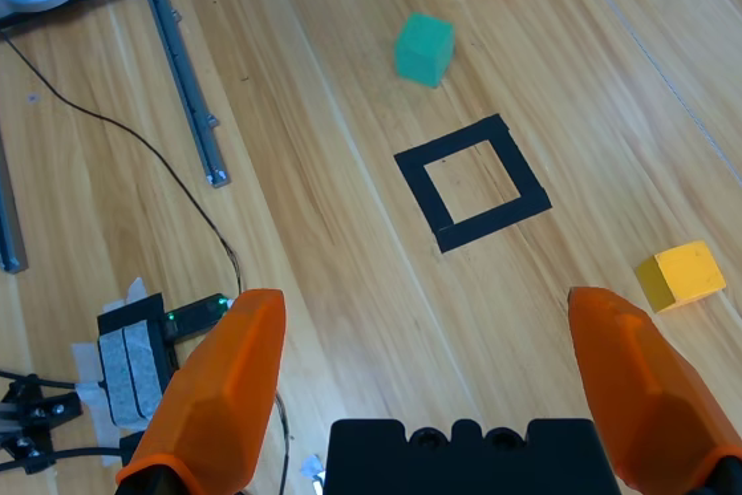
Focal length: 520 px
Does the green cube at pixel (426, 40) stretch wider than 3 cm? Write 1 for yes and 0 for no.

1

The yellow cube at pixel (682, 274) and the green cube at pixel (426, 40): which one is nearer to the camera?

the yellow cube

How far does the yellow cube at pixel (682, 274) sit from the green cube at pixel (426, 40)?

approximately 282 mm

